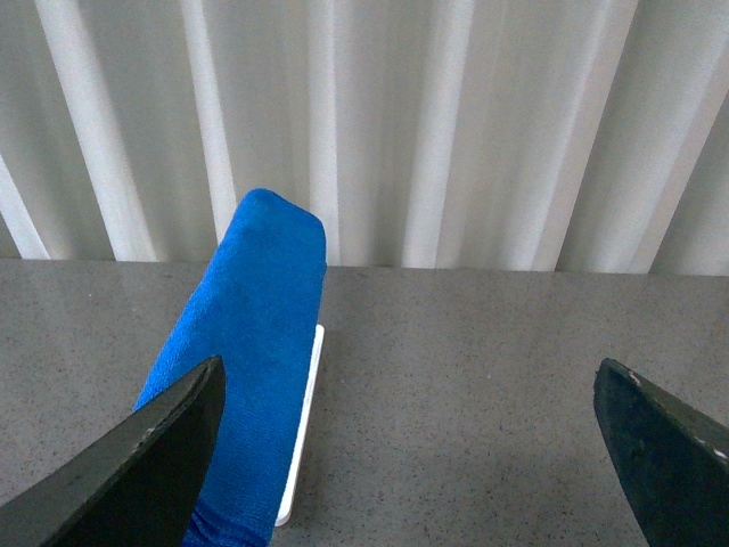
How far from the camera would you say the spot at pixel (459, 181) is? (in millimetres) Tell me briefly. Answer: The spot at pixel (459, 181) has a depth from the camera of 639 millimetres.
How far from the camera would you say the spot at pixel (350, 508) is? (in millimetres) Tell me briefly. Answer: The spot at pixel (350, 508) has a depth from the camera of 369 millimetres.
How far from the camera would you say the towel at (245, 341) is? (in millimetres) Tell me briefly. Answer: The towel at (245, 341) has a depth from the camera of 294 millimetres.
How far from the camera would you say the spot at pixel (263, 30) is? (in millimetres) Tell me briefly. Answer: The spot at pixel (263, 30) has a depth from the camera of 543 millimetres.
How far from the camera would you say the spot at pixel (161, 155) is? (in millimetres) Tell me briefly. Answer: The spot at pixel (161, 155) has a depth from the camera of 627 millimetres.
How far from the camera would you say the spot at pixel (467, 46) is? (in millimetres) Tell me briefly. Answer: The spot at pixel (467, 46) has a depth from the camera of 528 millimetres.
